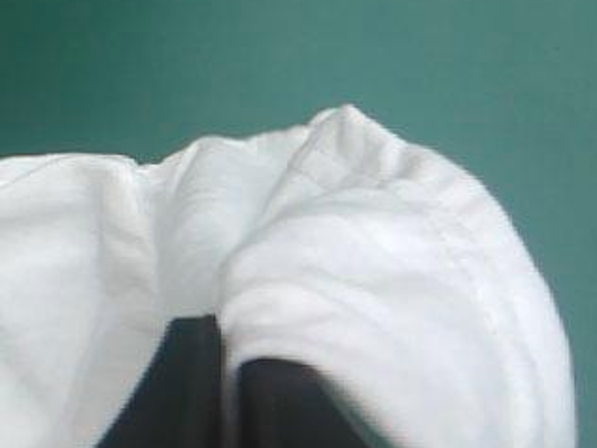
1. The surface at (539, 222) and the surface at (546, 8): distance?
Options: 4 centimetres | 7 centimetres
7 centimetres
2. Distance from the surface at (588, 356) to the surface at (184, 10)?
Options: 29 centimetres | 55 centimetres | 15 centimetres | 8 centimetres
15 centimetres
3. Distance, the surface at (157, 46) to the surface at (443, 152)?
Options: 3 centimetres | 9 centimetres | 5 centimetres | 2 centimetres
9 centimetres
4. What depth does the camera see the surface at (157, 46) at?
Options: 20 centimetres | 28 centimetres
28 centimetres
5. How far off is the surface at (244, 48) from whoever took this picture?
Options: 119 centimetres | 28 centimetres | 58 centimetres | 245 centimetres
28 centimetres
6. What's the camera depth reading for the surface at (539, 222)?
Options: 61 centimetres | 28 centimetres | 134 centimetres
28 centimetres
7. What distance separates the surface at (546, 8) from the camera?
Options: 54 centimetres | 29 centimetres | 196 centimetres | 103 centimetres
29 centimetres
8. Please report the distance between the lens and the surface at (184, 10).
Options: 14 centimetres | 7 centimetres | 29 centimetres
29 centimetres
